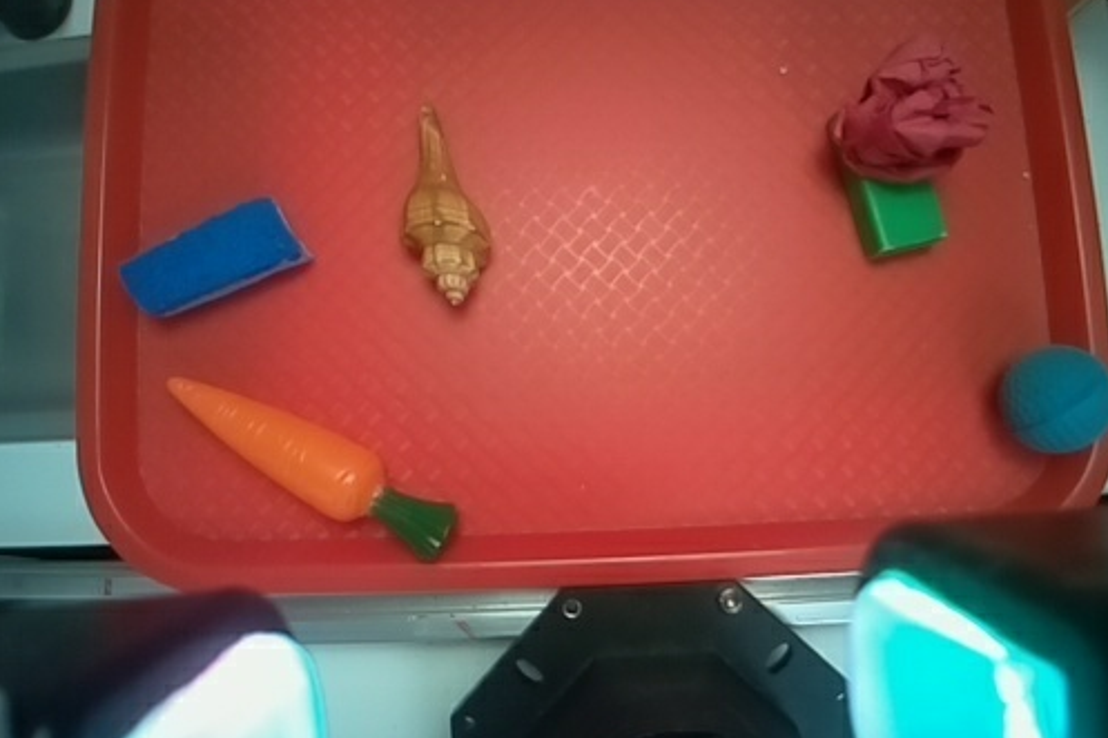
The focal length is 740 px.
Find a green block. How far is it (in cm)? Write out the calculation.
Pixel: (899, 217)
Edges: (859, 220), (939, 200)
Size in the image = sqrt((939 - 859)^2 + (220 - 200)^2) = 82 px
True size ≈ 3.3 cm
Depth = focal length * true size / size in the image = 740 * 3.3 / 82 = 29.8 cm
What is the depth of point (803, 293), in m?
0.294
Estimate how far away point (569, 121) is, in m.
0.298
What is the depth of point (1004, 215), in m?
0.300
